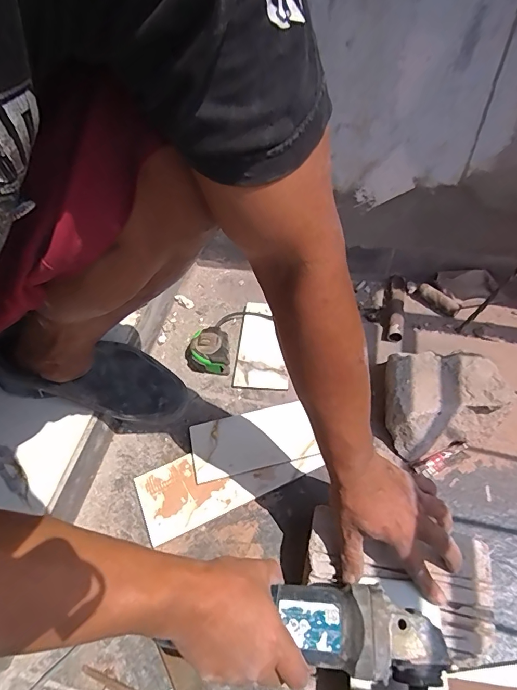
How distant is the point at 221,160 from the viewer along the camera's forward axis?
227 millimetres

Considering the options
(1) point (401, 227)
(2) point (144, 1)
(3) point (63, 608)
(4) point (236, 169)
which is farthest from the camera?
(1) point (401, 227)

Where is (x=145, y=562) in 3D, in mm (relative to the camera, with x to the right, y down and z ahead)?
(-89, 173, 331)

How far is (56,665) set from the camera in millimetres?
480

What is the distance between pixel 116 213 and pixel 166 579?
27.7cm

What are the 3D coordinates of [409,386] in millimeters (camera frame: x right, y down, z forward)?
(216, 60, 596)

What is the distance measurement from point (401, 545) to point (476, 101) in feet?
1.912

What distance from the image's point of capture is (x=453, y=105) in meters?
0.578

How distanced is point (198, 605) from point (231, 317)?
516 millimetres

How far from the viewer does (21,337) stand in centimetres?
51.8

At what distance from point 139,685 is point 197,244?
0.495 metres

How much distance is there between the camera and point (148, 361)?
630 mm

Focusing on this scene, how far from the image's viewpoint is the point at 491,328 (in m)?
0.744

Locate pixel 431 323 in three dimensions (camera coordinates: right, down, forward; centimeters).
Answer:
(31.9, -4.0, 77.0)

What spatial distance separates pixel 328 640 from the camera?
1.220ft

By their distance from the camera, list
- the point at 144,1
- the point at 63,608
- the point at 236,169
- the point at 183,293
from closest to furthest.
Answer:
the point at 144,1
the point at 236,169
the point at 63,608
the point at 183,293

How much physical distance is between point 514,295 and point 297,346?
25.43 inches

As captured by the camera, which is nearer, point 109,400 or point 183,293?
point 109,400

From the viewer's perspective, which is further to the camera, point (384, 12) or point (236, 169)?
point (384, 12)

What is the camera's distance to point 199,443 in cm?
62.4

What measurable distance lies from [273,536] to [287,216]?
0.448 metres

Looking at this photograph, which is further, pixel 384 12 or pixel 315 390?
pixel 384 12

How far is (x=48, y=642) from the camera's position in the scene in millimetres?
289
